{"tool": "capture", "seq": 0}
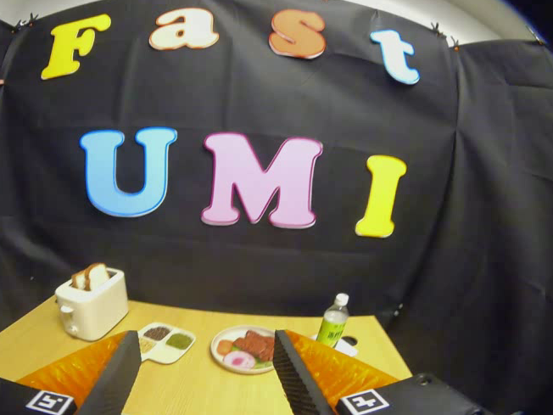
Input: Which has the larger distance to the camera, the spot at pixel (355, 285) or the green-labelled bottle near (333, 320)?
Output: The spot at pixel (355, 285)
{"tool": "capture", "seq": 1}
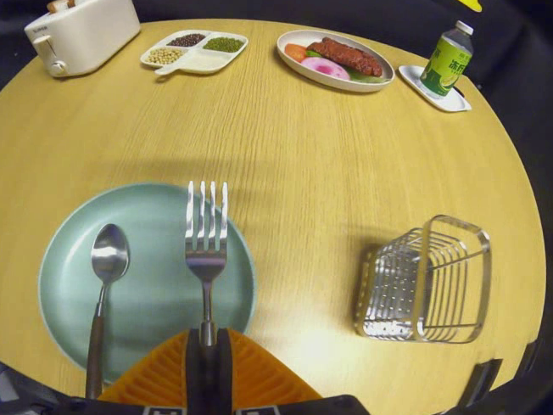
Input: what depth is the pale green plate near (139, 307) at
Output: 21 cm
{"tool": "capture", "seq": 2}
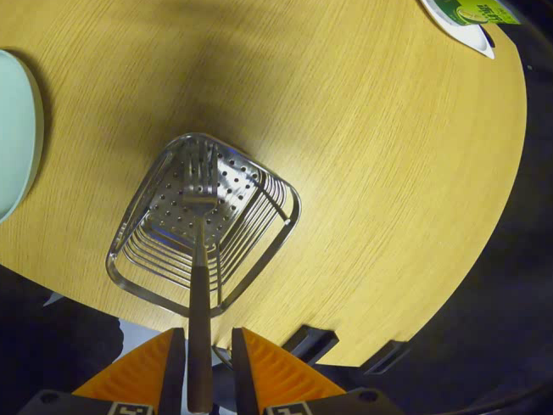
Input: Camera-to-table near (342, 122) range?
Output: 23 cm
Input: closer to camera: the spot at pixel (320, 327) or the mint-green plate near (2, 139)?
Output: The mint-green plate near (2, 139)
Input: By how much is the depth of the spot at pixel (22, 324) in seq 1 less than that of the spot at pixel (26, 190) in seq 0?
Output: 56 cm
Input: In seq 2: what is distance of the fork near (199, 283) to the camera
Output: 15 cm
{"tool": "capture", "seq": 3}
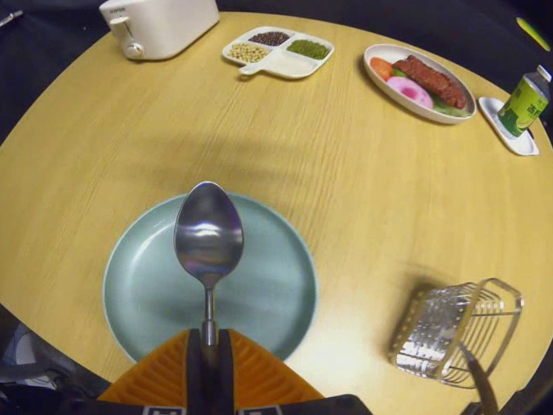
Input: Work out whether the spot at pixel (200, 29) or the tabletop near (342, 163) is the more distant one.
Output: The spot at pixel (200, 29)
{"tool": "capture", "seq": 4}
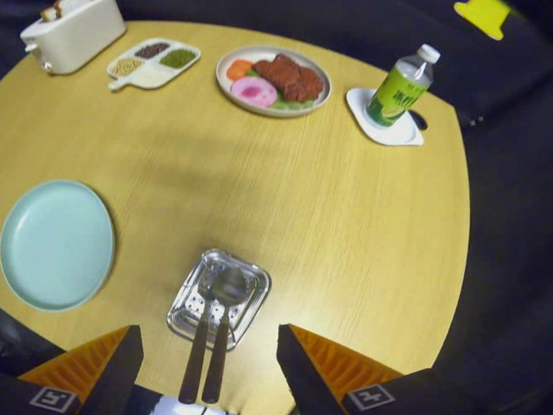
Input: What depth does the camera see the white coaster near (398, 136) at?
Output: 45 cm
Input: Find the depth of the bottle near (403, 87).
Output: 35 cm
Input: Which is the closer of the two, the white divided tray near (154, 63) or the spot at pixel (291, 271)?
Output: The spot at pixel (291, 271)
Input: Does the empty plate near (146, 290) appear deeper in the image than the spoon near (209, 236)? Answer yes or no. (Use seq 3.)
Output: Yes
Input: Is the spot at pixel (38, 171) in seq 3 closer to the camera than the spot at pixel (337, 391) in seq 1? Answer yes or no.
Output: No
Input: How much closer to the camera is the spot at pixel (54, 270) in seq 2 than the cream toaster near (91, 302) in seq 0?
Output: 34 cm
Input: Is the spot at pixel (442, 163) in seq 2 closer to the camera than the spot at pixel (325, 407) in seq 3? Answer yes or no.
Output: No
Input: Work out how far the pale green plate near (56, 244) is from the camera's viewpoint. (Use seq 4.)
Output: 30 cm
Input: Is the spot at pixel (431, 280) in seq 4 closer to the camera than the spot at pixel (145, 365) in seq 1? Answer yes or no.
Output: No
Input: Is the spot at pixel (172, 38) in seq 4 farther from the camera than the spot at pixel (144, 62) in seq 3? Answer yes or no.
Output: Yes
